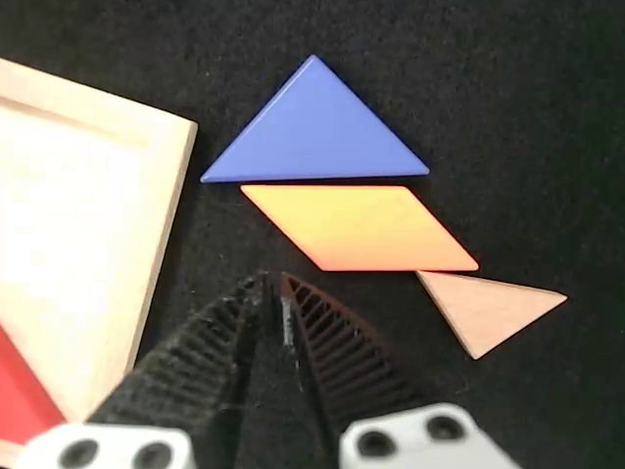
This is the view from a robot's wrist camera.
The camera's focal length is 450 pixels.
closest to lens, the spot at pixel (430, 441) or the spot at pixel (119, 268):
the spot at pixel (430, 441)
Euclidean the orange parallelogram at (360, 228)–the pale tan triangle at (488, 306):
5 cm
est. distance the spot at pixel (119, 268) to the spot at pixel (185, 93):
6 cm
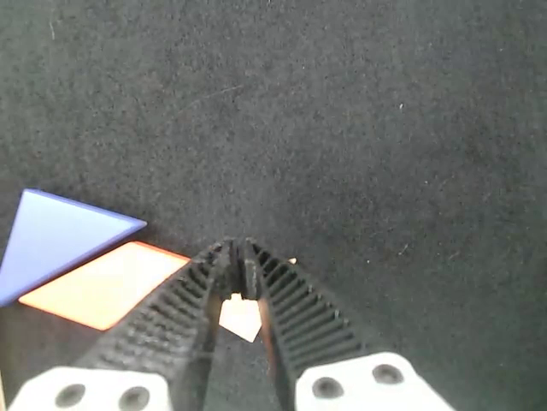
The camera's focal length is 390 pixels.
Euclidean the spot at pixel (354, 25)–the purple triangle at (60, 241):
14 cm
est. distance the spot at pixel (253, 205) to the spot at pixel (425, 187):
7 cm
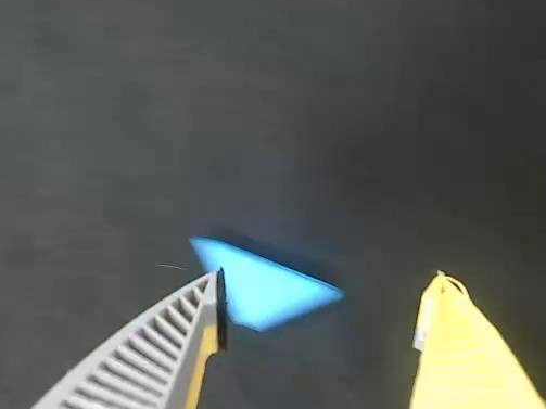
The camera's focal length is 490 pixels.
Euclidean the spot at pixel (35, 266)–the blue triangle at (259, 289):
9 cm
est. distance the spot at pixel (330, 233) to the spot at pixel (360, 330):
3 cm
